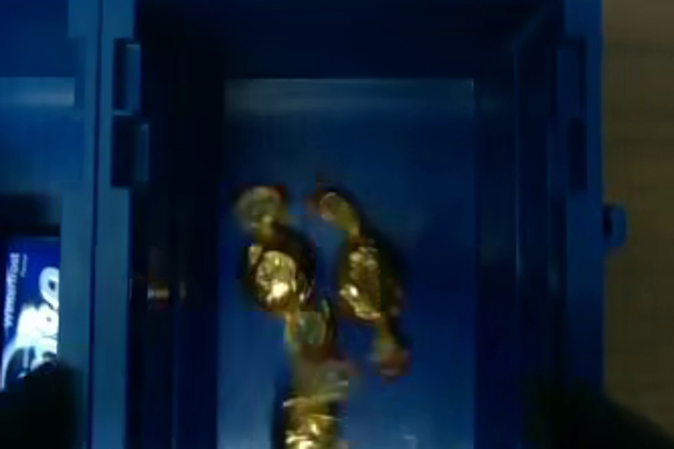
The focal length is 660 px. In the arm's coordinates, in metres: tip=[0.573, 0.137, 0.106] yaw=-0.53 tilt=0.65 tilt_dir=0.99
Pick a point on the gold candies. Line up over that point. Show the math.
Gold candies: at (316, 308)
Spot straight below the gripper: (332, 275)
Offset right in the picture ≈ -0.005 m
Offset up in the picture ≈ -0.010 m
Picture right, in the arm's axes = (cos(yaw), sin(yaw)) = (cos(-0.53), sin(-0.53)) = (0.863, -0.506)
Picture up, in the arm's axes = (-sin(yaw), cos(yaw)) = (0.506, 0.863)
Move = offset right * picture right + offset up * picture up = -0.005 * (0.863, -0.506) + (-0.010) * (0.506, 0.863) = (-0.009, -0.006) m
Goal = tip + move = (0.573, 0.137) + (-0.009, -0.006) = (0.564, 0.131) m
Length of the move = sqrt((-0.009)^2 + (-0.006)^2) = 0.011 m
Lined up before moving (within 0.02 m)? 0.011 < 0.02, so yes
